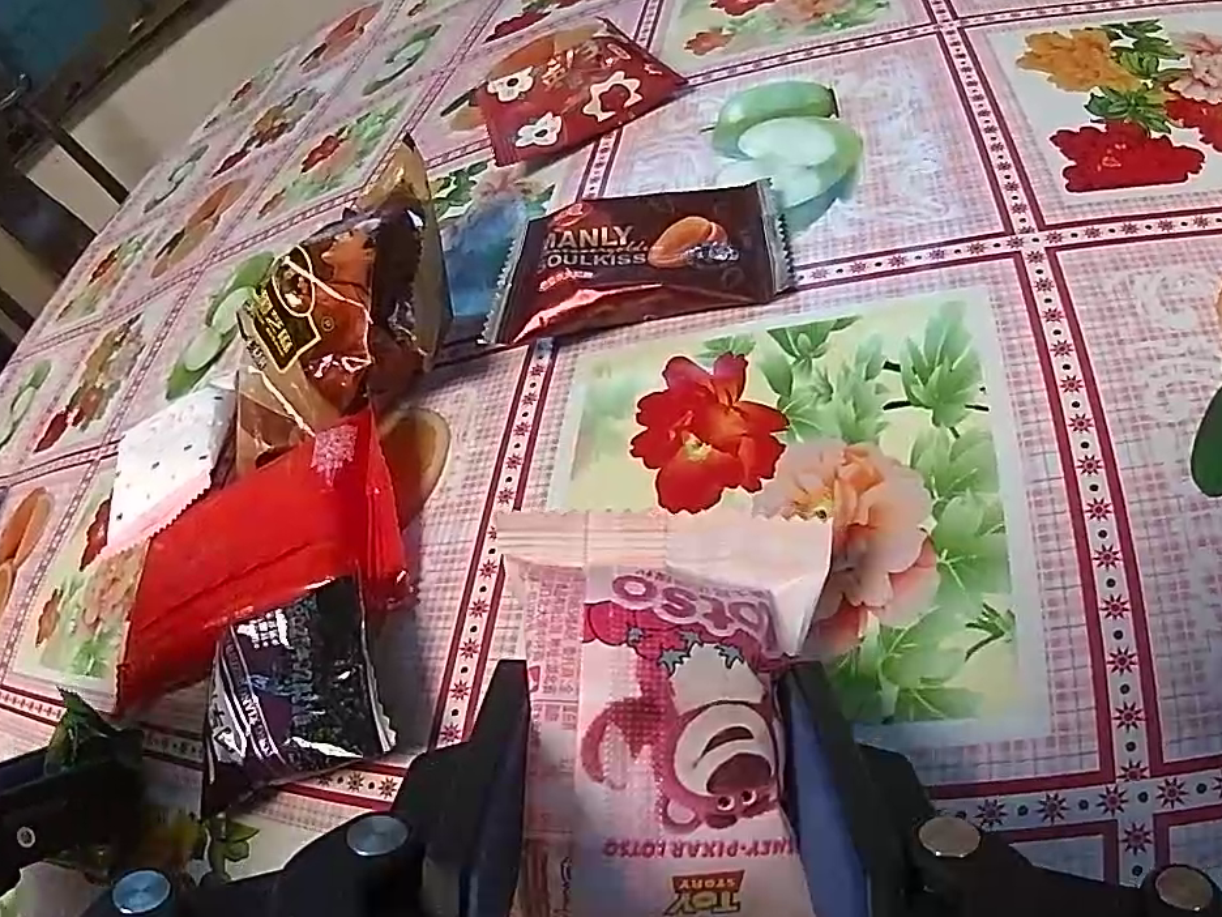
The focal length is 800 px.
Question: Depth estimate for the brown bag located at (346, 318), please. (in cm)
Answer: 19.7 cm

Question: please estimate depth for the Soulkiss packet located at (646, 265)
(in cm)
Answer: 19.4 cm

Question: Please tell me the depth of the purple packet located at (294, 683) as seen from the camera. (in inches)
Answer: 6.0 in

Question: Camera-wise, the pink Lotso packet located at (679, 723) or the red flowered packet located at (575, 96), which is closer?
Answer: the pink Lotso packet

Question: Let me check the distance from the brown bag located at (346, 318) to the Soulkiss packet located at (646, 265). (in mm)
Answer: 79 mm

